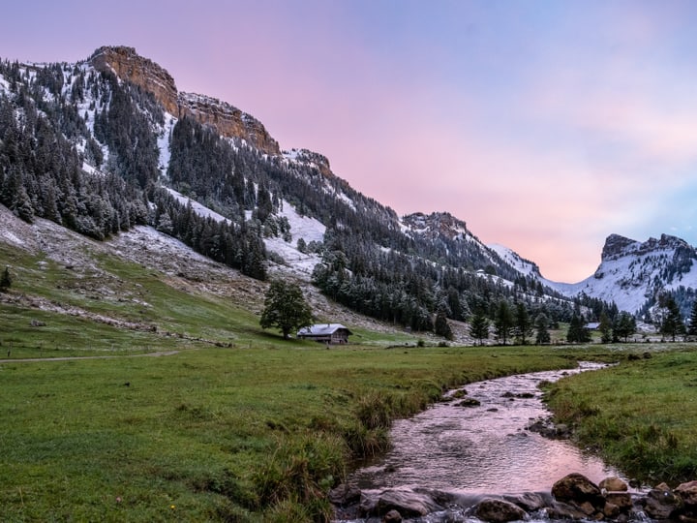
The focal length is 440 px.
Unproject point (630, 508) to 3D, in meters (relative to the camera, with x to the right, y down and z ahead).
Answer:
(10.12, 8.89, 15.66)

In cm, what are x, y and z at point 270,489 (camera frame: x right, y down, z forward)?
(-273, 803, 1533)

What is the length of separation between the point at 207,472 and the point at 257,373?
26.2 metres

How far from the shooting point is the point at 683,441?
1894 centimetres

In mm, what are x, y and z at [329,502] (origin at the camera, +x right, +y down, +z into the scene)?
(-699, 8967, 16238)

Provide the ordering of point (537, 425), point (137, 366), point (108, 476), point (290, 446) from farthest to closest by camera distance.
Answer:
point (137, 366) → point (537, 425) → point (290, 446) → point (108, 476)

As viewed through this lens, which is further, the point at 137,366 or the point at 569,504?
the point at 137,366

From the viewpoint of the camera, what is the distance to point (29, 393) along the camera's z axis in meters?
26.6

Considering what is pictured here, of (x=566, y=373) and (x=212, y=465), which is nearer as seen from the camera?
(x=212, y=465)

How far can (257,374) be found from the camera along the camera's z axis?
131 ft

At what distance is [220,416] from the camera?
22.0m

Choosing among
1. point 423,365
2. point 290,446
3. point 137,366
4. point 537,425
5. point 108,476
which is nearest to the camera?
point 108,476

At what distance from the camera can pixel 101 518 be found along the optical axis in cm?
1134

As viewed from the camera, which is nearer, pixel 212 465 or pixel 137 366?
pixel 212 465

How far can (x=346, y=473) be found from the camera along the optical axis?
1936 cm

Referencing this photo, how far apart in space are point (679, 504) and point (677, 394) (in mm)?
16648

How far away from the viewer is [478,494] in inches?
682

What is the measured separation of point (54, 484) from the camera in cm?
1255

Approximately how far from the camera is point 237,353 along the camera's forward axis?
61.4 m

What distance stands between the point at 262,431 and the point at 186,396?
9201mm

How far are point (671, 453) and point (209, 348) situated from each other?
206 ft

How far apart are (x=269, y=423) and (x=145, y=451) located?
6764 millimetres

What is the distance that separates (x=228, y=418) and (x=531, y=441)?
1714 cm
